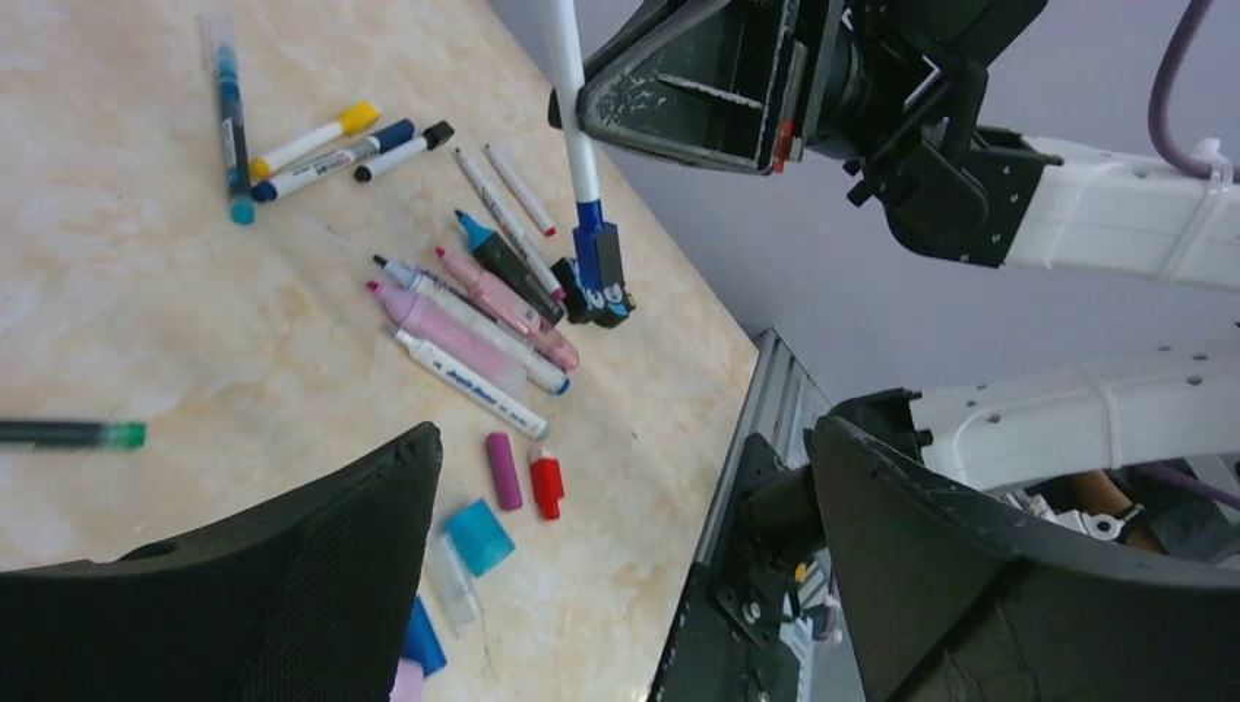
- width of the blue cap at pixel (484, 544) in scene: 2 cm
- distance from the blue cap at pixel (484, 544) to the white pen at pixel (522, 242): 23 cm
- greater camera distance (the blue cap at pixel (484, 544), the white pen at pixel (522, 242)): The white pen
